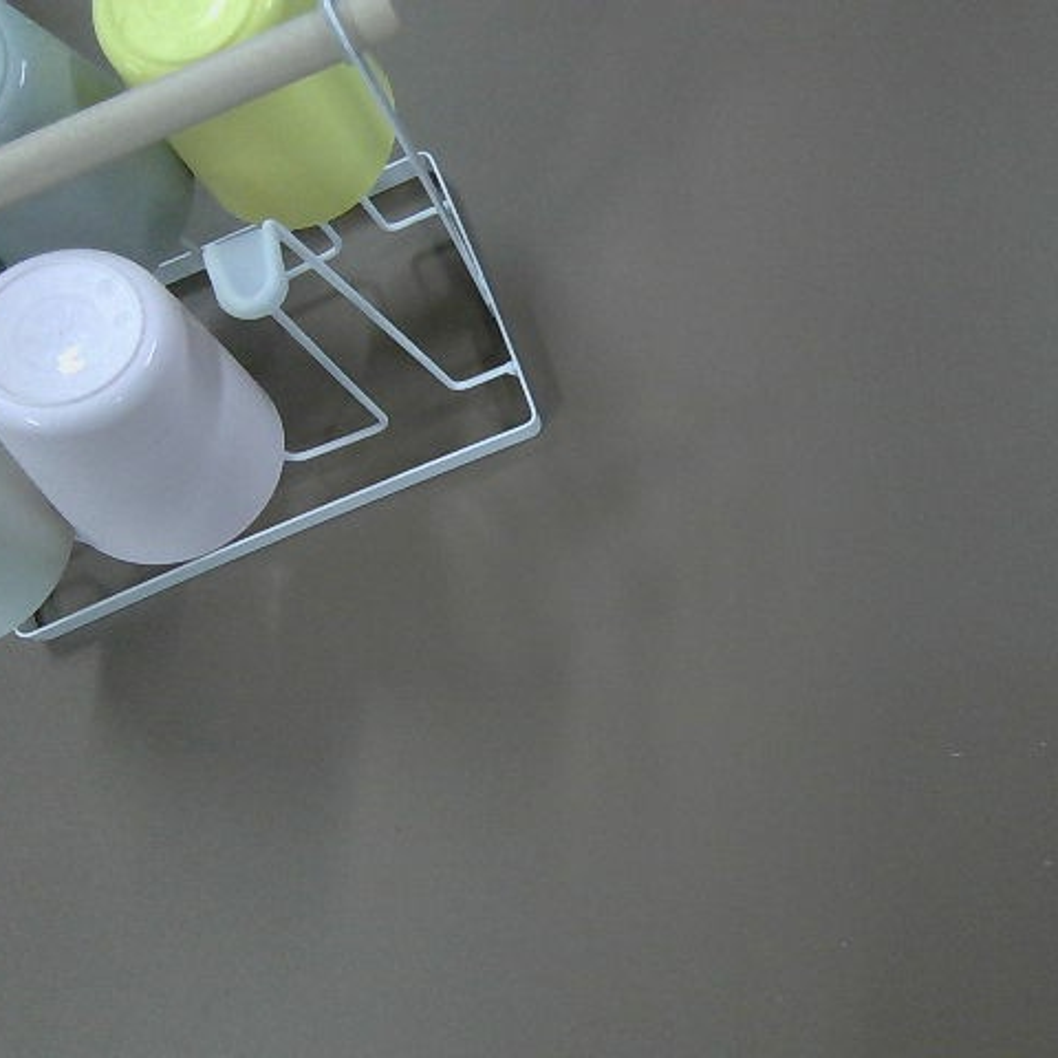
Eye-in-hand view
How long does the cup near (x=104, y=386) measure from end to end?
Answer: 100 mm
Measured side to side, is the cup near (x=104, y=386) larger than 40 mm?
Answer: yes
